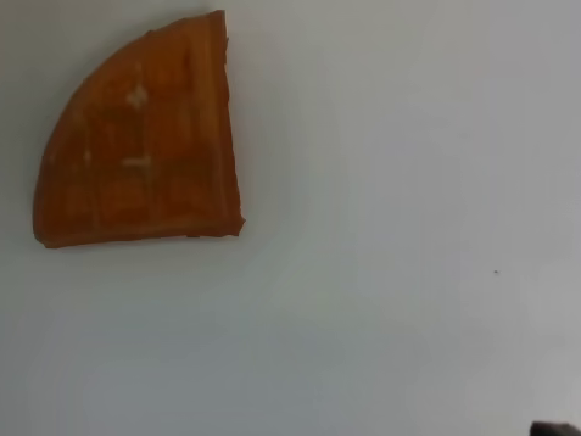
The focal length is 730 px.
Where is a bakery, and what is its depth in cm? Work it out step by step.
Pixel: (140, 140)
Opposite edges: (122, 48), (140, 239)
Size in the image = √((140 - 122)² + (239 - 48)²) = 192 px
True size ≈ 7.3 cm
Distance from the camera = focal length · true size / size in the image = 730 · 7.3 / 192 = 27.8 cm
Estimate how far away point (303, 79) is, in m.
0.304
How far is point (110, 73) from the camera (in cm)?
28.4
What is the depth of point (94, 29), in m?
0.314
